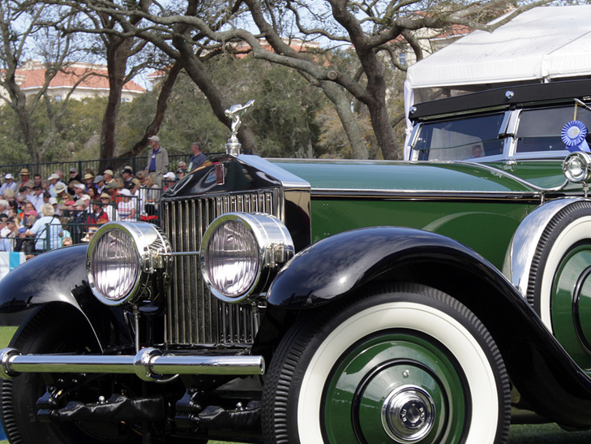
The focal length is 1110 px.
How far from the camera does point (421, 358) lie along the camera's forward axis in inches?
173

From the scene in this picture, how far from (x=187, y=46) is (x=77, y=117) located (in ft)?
116

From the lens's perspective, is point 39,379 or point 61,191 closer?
point 39,379

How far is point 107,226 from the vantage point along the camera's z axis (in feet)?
17.1

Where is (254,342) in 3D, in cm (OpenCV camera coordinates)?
(-17, 50, 474)

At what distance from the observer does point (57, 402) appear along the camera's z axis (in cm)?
527

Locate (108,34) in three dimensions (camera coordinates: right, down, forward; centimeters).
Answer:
(-415, -418, 2535)

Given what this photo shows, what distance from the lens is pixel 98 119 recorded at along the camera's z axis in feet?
194

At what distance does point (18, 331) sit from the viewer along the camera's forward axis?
5.57 m

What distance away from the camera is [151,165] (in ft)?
63.7

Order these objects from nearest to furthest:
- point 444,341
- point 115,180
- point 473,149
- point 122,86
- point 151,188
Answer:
point 444,341, point 473,149, point 151,188, point 115,180, point 122,86

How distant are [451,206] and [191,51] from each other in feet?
68.3

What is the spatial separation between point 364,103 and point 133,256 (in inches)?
752

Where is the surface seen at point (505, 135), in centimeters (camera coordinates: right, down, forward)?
(116, -48, 605)

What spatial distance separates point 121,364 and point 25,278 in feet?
3.82

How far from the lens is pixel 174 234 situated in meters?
5.27

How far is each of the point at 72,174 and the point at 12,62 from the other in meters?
6.57

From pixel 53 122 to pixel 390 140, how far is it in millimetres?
19252

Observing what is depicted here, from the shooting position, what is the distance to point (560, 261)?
4896 mm

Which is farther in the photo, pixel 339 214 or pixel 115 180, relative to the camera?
pixel 115 180

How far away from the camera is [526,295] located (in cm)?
482

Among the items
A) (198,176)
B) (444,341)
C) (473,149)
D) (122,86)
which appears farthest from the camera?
(122,86)

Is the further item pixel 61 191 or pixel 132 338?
pixel 61 191
